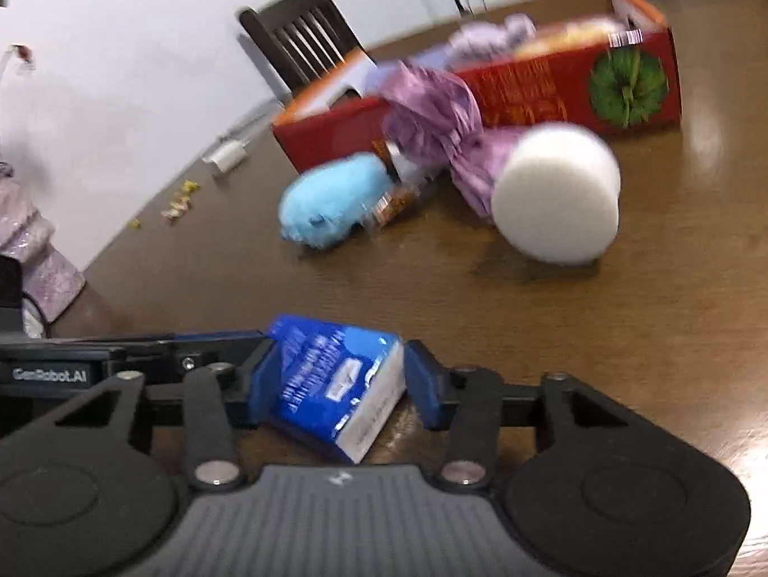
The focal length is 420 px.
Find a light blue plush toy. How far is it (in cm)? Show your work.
Location: (330, 198)
Opposite edges: (290, 239), (374, 155)
Apparent span = √((374 − 290)² + (239 − 155)²) = 119 px
Physical span ≈ 8.7 cm
Distance = focal length × physical span / apparent span = 420 × 8.7 / 119 = 30.7 cm
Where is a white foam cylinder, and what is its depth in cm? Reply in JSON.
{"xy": [555, 196], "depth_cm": 16.2}
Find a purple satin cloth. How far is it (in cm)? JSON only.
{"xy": [433, 119], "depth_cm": 25.7}
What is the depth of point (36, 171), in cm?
58.4
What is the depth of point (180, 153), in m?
0.83
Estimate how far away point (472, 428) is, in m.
0.07
